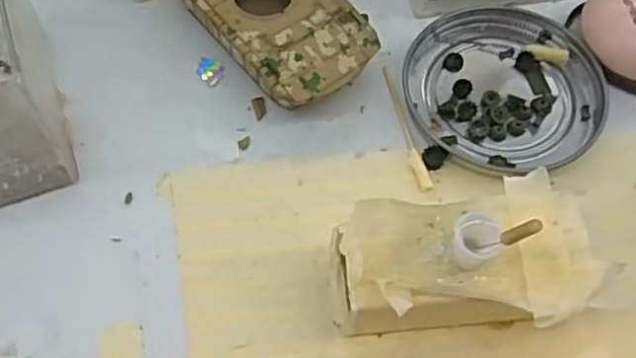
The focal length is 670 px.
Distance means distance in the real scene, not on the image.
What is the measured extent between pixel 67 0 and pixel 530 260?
8.99 inches

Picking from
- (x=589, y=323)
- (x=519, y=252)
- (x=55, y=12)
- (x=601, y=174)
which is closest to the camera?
(x=519, y=252)

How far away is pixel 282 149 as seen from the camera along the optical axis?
26.8 centimetres

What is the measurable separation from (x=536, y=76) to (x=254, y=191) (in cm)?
13.0

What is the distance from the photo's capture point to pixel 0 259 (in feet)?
0.80

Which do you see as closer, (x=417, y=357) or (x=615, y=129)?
(x=417, y=357)

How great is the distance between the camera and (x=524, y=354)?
0.771 ft

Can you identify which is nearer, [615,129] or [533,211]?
[533,211]

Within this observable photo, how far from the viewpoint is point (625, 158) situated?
0.27 m

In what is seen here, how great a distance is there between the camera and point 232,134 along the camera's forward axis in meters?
0.27

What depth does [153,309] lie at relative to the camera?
0.24 metres

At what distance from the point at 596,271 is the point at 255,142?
0.13 meters

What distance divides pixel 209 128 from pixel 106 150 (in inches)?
1.67

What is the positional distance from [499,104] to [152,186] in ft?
0.47

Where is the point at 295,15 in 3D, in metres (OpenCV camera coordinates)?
(-0.009, -0.067, 0.268)

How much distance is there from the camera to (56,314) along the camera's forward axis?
9.33 inches

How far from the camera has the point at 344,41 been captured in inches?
10.49

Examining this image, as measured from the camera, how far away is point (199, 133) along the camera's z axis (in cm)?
27.2

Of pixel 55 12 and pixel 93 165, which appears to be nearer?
pixel 93 165

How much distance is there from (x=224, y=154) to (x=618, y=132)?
0.16m

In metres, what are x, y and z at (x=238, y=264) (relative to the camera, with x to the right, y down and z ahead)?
(-0.030, 0.031, 0.246)

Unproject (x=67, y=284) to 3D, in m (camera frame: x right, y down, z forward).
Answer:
(-0.092, 0.038, 0.241)

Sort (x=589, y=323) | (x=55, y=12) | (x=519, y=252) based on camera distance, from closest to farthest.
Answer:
1. (x=519, y=252)
2. (x=589, y=323)
3. (x=55, y=12)
